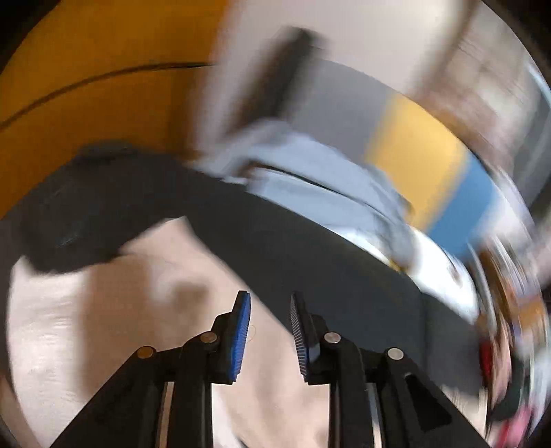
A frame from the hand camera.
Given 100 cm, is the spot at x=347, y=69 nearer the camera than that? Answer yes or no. Yes.
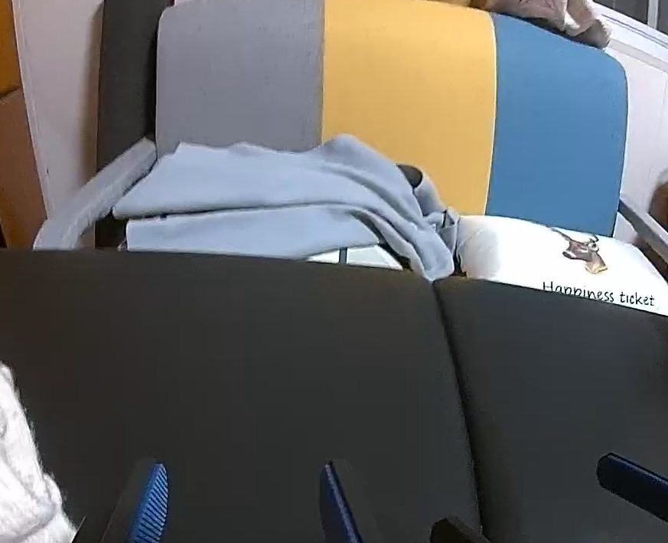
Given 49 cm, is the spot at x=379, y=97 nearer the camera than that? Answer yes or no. No.
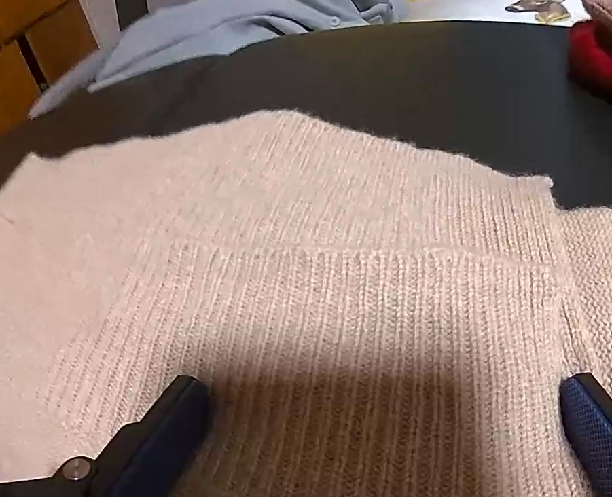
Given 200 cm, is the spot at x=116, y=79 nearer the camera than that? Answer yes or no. Yes.
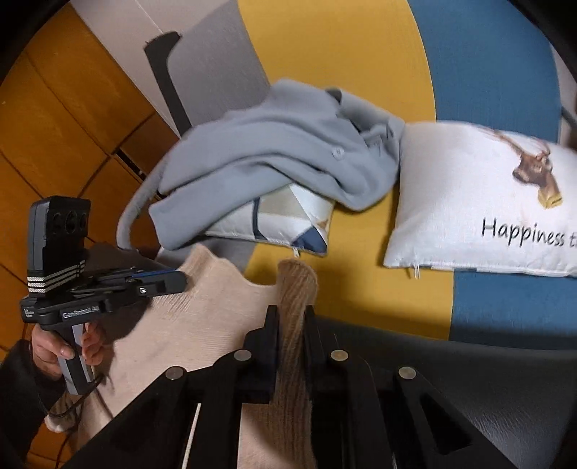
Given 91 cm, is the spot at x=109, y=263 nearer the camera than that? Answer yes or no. Yes.
